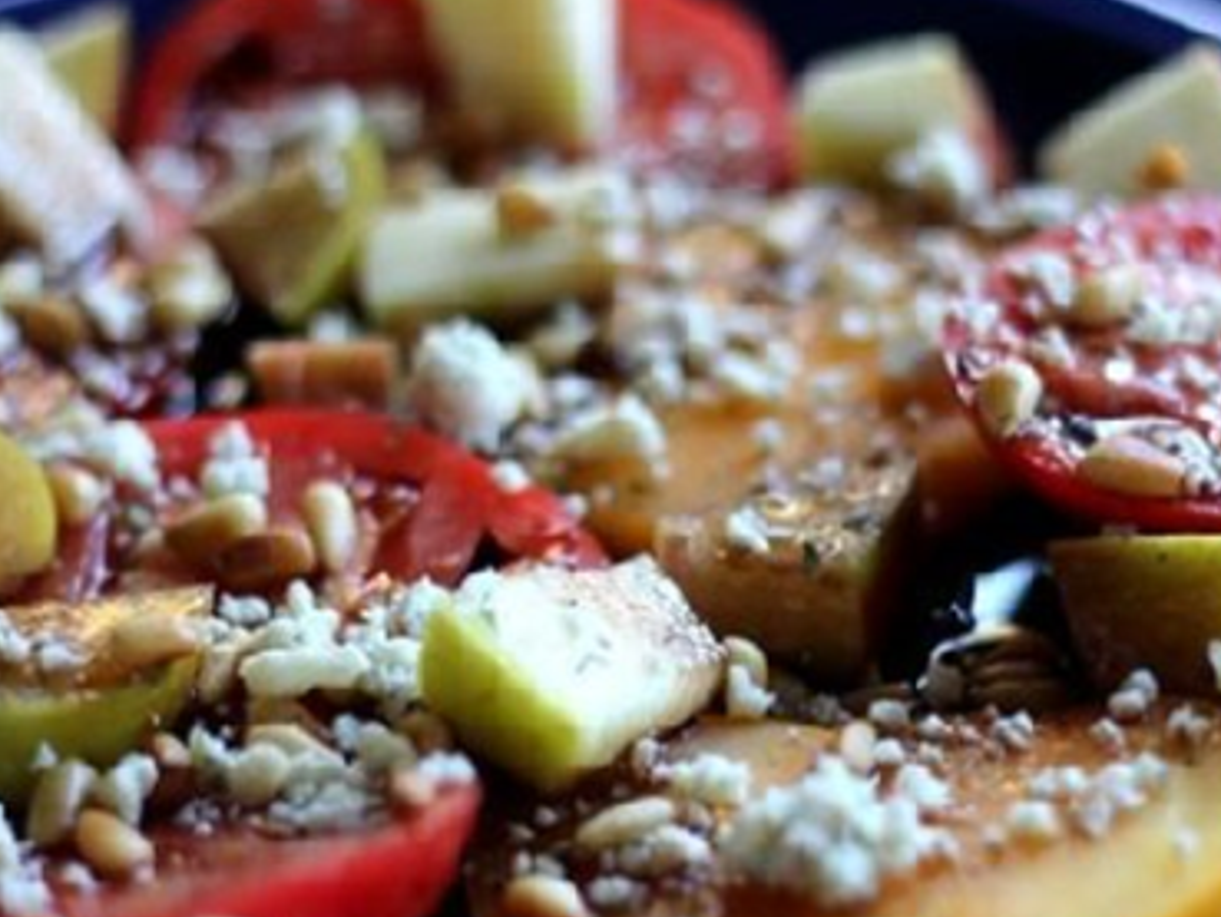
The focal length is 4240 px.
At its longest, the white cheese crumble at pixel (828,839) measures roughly 0.7 inches.
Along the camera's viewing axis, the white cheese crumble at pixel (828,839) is 13.3 inches out.
